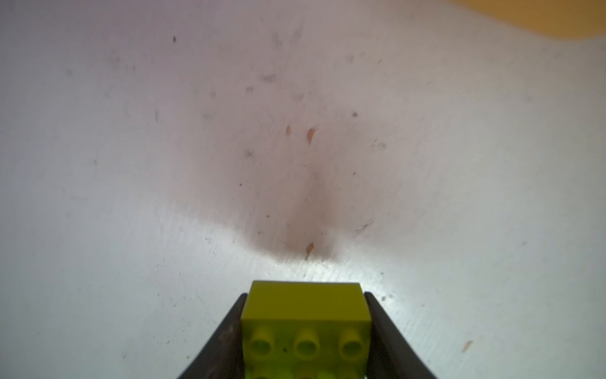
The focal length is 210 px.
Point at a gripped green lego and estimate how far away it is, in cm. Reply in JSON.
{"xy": [306, 327], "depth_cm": 7.0}
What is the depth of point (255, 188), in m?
0.122
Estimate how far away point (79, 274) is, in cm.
13.3
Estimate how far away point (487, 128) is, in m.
0.113
